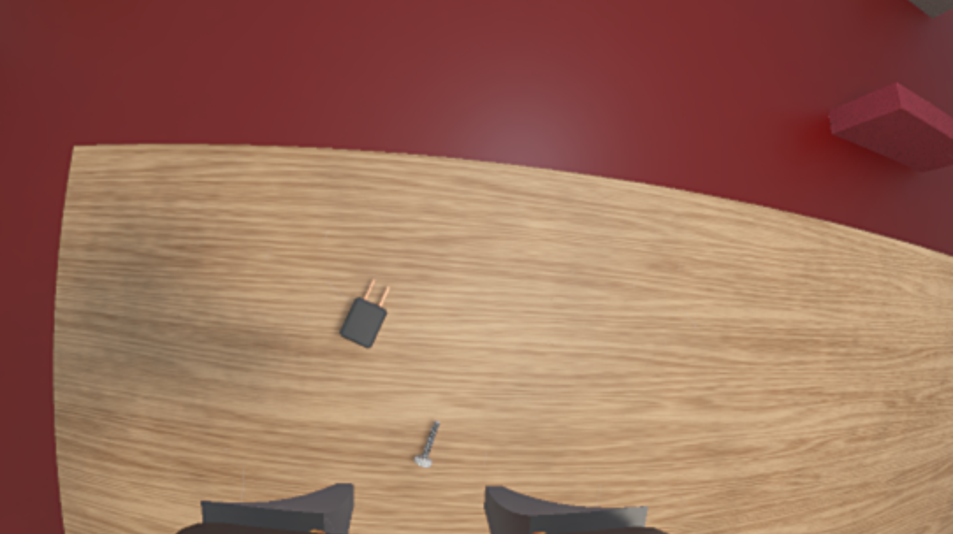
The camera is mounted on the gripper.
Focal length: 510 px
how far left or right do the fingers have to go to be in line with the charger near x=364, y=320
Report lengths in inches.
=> 1.4 inches to the left
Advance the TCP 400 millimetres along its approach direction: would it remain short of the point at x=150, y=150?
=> no
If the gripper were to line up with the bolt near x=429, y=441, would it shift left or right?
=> right
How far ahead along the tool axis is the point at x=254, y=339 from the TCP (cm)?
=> ~27.8 centimetres
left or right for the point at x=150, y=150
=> left
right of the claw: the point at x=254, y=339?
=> no
